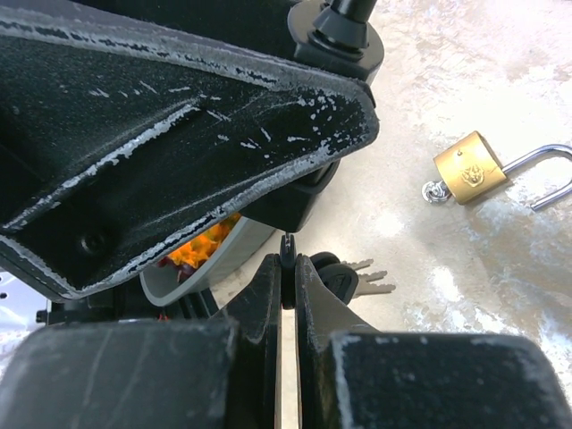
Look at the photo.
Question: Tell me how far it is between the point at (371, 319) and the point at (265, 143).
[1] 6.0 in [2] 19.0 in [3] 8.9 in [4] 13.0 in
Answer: [3]

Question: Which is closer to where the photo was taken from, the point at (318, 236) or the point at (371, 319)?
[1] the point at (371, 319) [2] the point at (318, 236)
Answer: [1]

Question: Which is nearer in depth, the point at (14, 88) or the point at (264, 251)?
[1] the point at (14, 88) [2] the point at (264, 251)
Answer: [1]

